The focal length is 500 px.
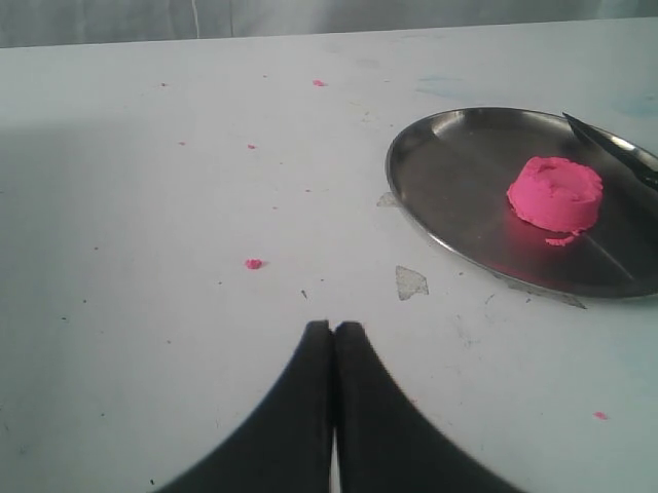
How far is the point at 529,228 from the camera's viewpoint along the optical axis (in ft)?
1.297

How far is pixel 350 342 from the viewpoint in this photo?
10.3 cm

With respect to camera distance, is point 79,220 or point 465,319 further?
point 79,220

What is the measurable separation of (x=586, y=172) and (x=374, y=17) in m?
0.466

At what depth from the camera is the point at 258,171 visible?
43.4 centimetres

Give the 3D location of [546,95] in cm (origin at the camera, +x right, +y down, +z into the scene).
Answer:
(25.7, -15.2, 60.1)

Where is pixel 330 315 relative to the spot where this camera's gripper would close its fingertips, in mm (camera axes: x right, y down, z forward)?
(0, 25, 191)

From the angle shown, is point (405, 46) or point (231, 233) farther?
point (405, 46)

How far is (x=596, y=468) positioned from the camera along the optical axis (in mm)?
248

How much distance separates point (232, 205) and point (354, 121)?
186mm

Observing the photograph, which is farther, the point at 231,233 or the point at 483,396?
the point at 231,233

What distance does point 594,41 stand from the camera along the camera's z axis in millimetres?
773

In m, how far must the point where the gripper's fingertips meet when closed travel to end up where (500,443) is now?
0.177

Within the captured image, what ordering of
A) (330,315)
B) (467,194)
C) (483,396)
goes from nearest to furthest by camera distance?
(483,396), (330,315), (467,194)

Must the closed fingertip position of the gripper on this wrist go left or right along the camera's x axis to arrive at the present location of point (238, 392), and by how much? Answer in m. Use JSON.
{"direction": "left", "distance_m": 0.049}

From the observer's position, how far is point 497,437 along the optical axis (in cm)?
25.7

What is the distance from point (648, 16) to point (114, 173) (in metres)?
0.957

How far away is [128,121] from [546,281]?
1.284 feet

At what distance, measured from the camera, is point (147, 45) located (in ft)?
2.156

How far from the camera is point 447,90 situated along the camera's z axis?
59.4 centimetres

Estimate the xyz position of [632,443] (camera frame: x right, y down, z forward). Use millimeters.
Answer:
(155, 112, 260)

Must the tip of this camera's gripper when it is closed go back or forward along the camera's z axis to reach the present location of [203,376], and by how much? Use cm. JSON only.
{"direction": "forward", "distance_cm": 15.2}

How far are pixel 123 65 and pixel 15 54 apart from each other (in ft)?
0.425

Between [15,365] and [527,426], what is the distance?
0.269 m

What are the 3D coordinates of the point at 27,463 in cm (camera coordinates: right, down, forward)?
(-13.6, 10.9, 23.0)

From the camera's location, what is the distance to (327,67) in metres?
0.633

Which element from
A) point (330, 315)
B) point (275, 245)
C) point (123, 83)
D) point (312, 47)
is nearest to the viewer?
point (330, 315)
